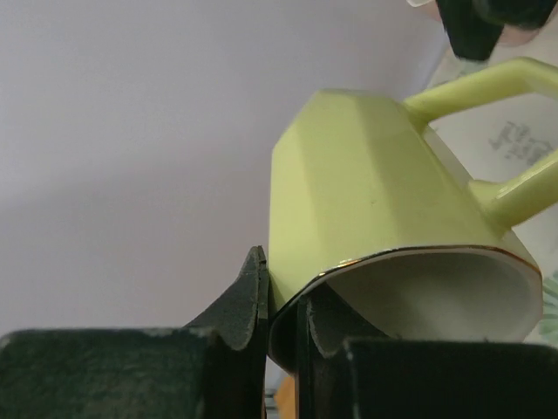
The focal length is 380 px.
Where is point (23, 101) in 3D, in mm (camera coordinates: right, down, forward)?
(-275, -116, 410)

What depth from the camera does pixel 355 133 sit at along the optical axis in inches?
4.79

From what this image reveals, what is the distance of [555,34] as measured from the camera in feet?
1.042

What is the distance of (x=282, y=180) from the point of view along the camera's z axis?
13.4 cm

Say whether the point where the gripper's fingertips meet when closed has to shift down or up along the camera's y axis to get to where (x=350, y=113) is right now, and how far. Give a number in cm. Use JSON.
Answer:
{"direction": "up", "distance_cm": 5.3}

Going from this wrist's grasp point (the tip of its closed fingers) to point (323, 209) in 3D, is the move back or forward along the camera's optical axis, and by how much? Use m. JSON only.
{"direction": "back", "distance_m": 0.046}

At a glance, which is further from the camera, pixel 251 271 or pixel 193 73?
pixel 193 73

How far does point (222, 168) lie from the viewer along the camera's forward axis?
19.14 inches

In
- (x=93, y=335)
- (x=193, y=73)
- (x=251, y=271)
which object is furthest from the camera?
(x=193, y=73)

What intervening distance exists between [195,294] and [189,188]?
16.9 centimetres

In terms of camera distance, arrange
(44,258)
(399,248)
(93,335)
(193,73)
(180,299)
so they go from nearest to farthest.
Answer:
(93,335) < (399,248) < (193,73) < (44,258) < (180,299)

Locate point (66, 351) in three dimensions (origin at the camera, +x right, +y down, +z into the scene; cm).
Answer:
(-1.9, 1.3, 3.3)

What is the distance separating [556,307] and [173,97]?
1.374 feet

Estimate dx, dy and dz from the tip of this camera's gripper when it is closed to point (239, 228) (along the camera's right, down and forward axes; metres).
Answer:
(-0.057, 0.007, 0.380)

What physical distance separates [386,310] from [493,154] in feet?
0.908

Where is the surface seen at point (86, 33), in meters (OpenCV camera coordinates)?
(-0.200, -0.183, 0.394)

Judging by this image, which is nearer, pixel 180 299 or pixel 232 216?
pixel 232 216

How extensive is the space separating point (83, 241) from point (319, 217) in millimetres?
470

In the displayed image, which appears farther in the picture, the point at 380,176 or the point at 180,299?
the point at 180,299

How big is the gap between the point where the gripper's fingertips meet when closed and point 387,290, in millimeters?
42

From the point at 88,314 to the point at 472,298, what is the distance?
1.787 feet

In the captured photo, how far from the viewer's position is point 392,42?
463 millimetres

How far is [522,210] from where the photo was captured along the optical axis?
9.6 centimetres

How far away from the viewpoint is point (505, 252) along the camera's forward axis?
3.59 inches

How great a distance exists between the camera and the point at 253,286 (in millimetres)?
101

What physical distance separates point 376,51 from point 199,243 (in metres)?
0.341

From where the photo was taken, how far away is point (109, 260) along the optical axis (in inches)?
20.04
